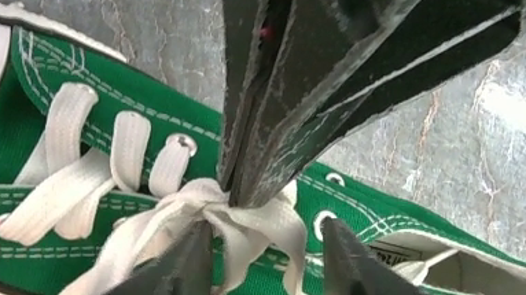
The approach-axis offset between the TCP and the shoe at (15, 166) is 0.8 in.
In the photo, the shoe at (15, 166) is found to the left of the gripper.
